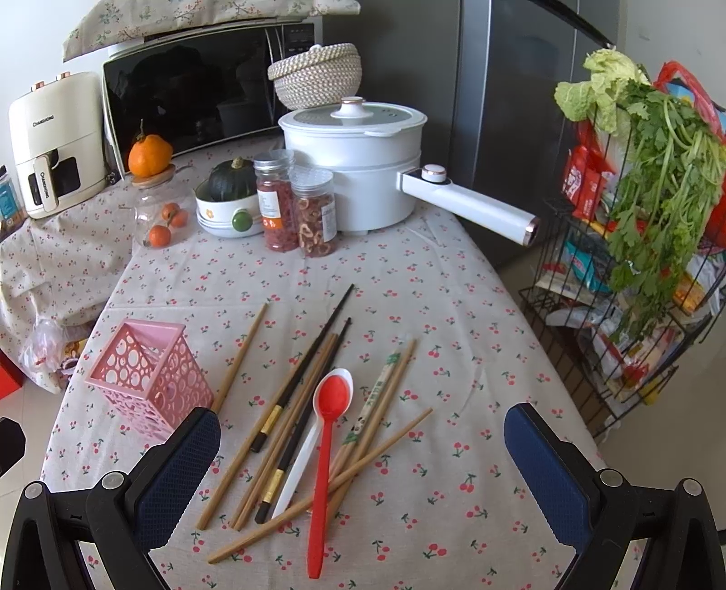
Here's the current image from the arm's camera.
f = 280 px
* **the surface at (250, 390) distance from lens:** 0.321 metres
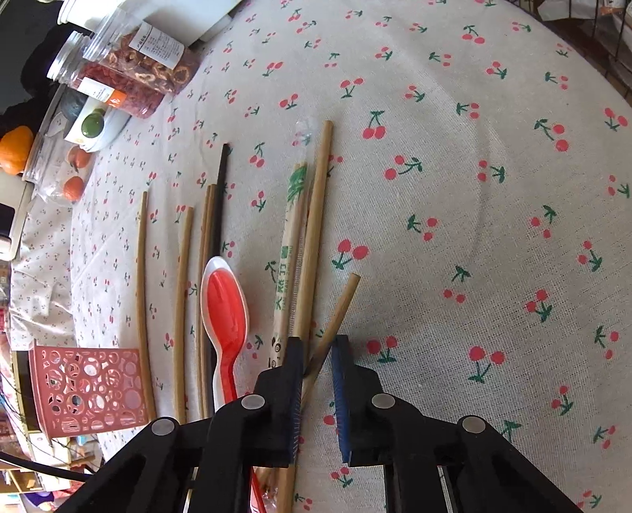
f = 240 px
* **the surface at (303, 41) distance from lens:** 0.167 metres
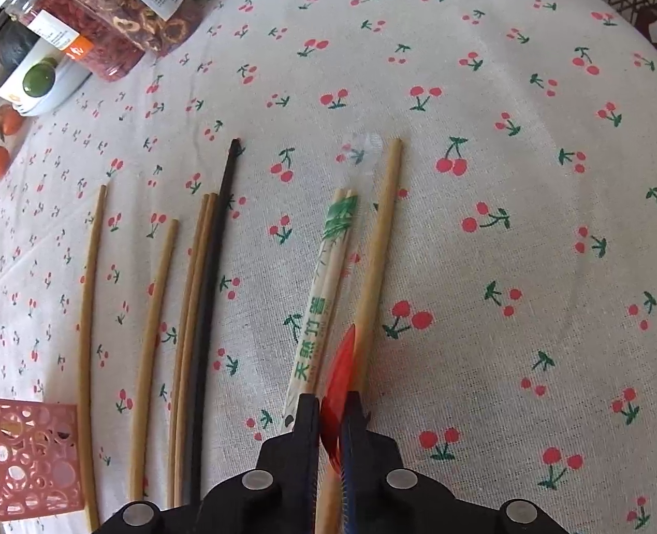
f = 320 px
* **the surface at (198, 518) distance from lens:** 0.061 metres
